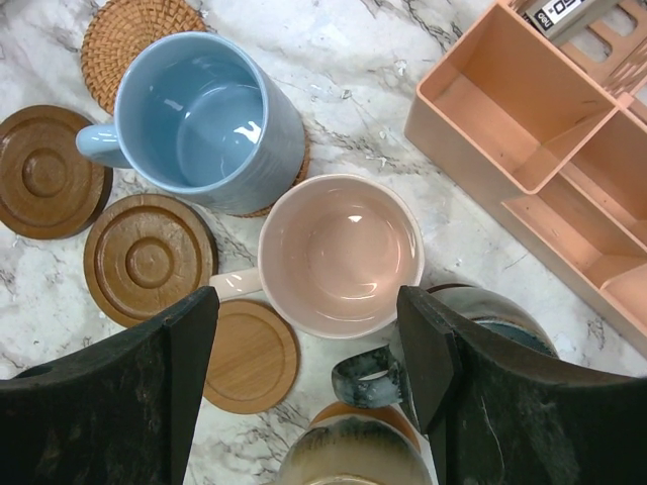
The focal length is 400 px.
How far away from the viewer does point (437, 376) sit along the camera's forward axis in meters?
0.10

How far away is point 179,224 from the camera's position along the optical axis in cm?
30.7

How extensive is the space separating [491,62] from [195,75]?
19.2 cm

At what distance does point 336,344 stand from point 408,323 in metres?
0.18

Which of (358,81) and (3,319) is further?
(3,319)

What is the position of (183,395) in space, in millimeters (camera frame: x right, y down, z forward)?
(-39, 42, 110)

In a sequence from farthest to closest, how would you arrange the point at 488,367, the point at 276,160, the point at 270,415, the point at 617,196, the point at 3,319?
the point at 3,319, the point at 270,415, the point at 617,196, the point at 276,160, the point at 488,367

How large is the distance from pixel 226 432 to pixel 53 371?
0.909 ft

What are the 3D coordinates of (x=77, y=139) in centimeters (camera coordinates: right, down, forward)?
(-15.0, -6.3, 23.8)

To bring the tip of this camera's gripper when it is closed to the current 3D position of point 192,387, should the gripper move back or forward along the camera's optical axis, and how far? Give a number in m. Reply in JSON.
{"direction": "back", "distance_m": 0.031}

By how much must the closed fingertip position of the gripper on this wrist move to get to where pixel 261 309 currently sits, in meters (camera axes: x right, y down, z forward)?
(-0.042, 0.032, 0.155)

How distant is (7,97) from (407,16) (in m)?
0.34

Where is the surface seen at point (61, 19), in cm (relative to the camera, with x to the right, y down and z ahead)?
(-21.9, -18.6, 32.6)

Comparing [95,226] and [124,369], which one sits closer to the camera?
[124,369]

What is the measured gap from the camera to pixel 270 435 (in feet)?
1.03

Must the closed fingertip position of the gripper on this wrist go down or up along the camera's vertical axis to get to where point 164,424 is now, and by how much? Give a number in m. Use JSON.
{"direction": "down", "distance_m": 0.026}

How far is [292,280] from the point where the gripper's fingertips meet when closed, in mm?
102

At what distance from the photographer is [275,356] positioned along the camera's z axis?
0.30 m

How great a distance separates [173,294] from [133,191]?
9.1 centimetres

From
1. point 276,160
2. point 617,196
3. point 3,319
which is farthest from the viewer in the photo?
point 3,319

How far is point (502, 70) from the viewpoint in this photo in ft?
0.81

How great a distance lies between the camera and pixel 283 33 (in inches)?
12.03

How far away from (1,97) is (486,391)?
0.43 meters

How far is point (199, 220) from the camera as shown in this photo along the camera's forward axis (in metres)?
0.31

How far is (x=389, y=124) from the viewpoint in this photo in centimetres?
29.8

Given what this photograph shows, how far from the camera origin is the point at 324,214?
284 mm

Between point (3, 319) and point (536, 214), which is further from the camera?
point (3, 319)
